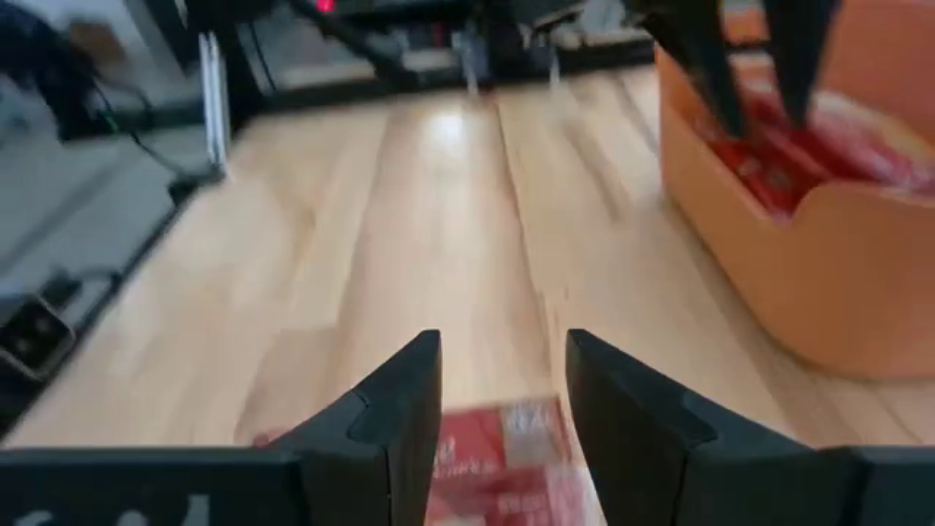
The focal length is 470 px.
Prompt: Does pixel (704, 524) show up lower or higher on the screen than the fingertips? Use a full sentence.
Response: Pixel (704, 524) is lower in the frame.

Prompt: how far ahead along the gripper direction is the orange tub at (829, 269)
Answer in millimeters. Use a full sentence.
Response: The fingertips would draw level with the orange tub at (829, 269) after a forward move of 109 millimeters.

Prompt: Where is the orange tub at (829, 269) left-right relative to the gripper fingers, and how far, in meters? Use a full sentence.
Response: Lining my fingers up with the orange tub at (829, 269) takes a sideways move of 0.161 meters right.

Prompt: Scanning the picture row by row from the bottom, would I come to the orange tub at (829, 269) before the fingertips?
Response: No.

